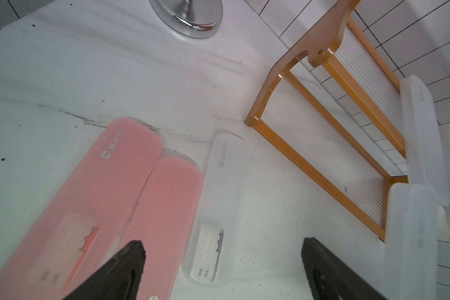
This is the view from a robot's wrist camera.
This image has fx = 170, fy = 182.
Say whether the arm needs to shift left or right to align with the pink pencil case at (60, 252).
Left
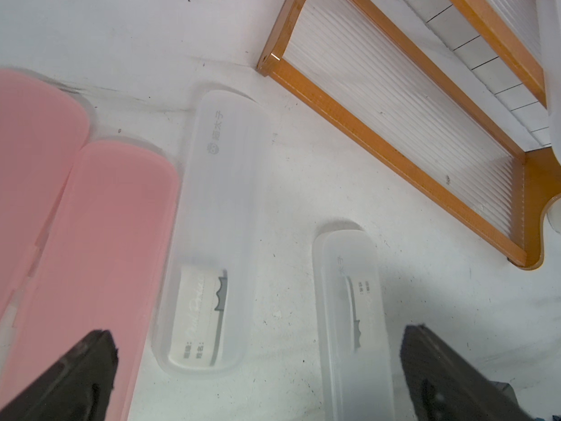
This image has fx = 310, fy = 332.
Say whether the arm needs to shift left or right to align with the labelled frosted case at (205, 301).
Left
